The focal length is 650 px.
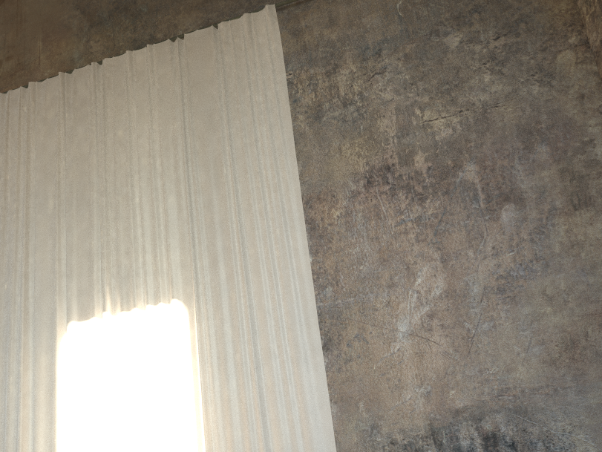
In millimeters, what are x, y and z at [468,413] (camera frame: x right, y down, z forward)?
(1919, 2130, 7242)

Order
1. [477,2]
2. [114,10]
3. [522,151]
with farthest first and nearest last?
1. [114,10]
2. [477,2]
3. [522,151]

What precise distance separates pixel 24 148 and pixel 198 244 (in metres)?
3.68

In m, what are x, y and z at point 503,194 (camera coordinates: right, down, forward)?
(2.50, -0.38, 8.11)

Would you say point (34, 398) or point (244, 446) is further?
point (34, 398)

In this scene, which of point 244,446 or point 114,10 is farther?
point 114,10

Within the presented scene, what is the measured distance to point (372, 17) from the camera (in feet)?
31.8

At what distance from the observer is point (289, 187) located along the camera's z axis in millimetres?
8859

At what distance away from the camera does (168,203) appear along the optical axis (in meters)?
9.31

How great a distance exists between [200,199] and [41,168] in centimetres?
285

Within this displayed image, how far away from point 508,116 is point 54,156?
22.0 ft

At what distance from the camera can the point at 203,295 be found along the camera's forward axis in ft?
28.3

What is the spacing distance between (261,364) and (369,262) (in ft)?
6.17

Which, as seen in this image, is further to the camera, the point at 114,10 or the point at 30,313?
the point at 114,10

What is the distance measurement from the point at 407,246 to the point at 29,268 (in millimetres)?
5573

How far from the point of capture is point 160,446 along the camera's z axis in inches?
315

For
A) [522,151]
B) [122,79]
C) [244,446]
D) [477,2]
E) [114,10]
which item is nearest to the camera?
[244,446]

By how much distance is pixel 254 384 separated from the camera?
791 cm

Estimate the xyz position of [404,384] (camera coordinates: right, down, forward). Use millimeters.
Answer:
(1227, 1882, 7576)

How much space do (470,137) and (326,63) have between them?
2429mm

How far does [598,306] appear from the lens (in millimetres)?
7278

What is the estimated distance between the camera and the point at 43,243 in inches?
383

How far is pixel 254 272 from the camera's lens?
8.56 metres
